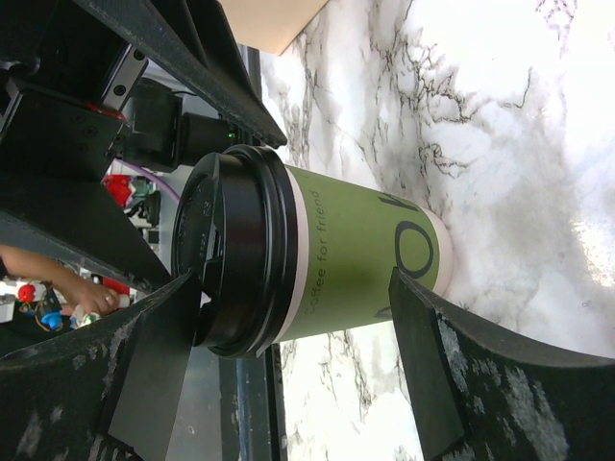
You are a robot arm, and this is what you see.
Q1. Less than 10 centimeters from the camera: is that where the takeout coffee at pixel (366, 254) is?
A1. no

